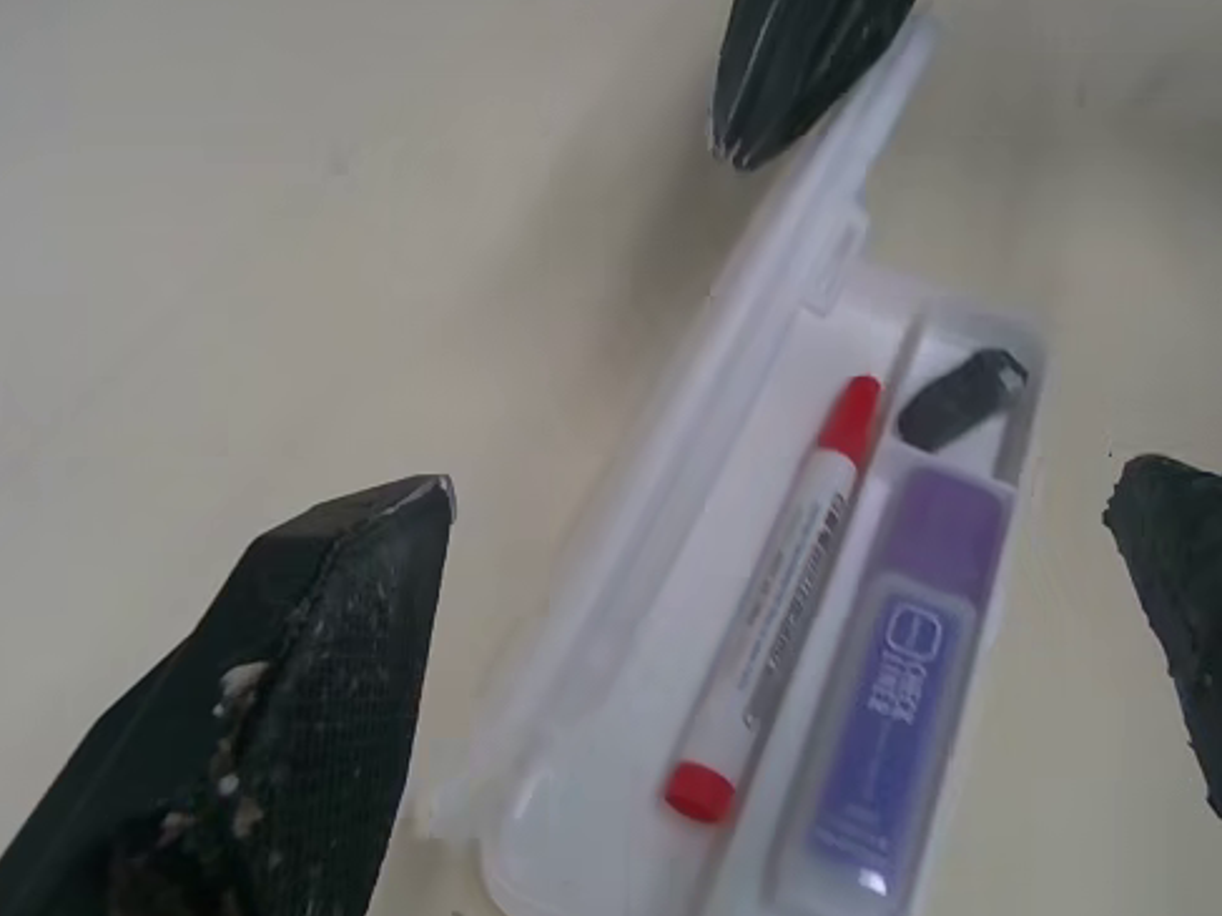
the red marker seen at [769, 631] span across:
0.017 m
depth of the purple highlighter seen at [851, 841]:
0.201 m
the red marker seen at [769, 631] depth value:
0.239 m
